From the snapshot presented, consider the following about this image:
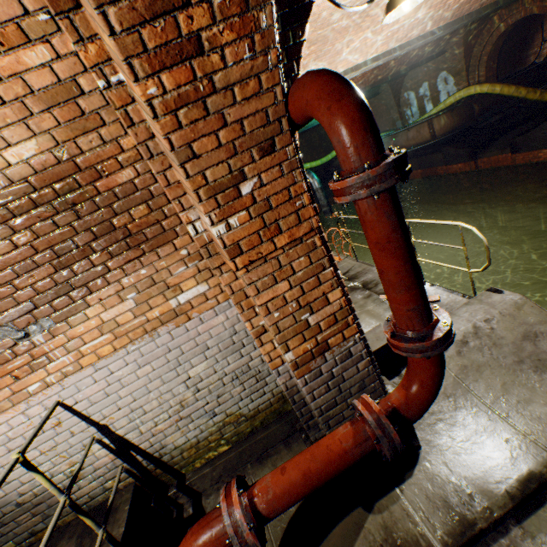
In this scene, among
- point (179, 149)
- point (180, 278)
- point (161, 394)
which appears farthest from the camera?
point (161, 394)

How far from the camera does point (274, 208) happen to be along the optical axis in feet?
6.10

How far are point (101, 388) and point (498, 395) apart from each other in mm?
3978

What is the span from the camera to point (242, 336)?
2.82 m

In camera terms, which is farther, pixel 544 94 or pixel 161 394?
pixel 544 94

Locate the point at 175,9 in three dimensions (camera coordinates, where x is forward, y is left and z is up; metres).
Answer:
(1.05, 0.38, 1.01)

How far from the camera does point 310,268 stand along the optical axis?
2.10 meters

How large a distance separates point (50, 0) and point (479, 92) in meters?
16.9

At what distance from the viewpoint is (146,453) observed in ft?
9.34

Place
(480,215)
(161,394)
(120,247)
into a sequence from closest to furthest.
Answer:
(120,247) → (161,394) → (480,215)

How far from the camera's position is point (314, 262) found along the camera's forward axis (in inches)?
82.4

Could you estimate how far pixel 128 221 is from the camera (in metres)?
2.19

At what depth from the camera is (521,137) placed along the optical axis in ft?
36.0

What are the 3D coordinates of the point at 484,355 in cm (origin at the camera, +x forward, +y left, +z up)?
(318, -245, -95)

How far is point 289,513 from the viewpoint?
2684 mm

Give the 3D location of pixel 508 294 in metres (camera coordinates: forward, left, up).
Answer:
(3.61, -3.11, -0.28)

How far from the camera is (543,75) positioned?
13.2 meters

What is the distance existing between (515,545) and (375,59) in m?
9.53

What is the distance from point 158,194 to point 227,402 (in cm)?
221

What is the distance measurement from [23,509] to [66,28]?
3945mm

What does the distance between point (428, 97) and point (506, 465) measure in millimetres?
19722

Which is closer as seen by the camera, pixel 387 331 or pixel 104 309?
pixel 387 331
